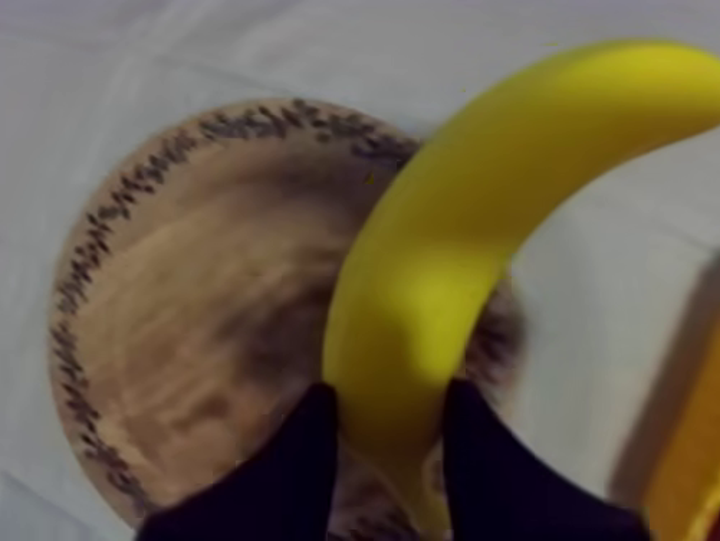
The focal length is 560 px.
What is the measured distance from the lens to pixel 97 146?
0.358 m

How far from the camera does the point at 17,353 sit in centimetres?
35.4

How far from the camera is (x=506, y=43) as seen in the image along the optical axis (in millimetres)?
333

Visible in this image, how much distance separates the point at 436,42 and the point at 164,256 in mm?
222

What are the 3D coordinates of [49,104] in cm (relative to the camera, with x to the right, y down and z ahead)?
(-23.9, -12.5, 36.6)

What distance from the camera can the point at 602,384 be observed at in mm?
313

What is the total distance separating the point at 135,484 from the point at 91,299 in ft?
0.413

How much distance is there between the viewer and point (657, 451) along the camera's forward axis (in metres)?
0.306

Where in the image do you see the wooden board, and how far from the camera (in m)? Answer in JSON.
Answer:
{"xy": [186, 331], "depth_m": 0.339}

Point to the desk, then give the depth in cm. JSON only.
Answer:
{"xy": [58, 87], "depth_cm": 36.6}

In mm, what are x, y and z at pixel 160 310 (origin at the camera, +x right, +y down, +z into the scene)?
(-128, 25, 341)

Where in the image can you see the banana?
[489, 230]

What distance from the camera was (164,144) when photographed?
34.2cm

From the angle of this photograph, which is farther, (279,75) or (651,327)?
(279,75)

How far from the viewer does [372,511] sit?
31.4cm

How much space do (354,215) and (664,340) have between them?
209mm

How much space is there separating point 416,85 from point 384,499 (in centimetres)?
25.5

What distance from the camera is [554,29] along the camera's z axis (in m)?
0.331

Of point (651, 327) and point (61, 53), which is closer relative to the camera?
point (651, 327)
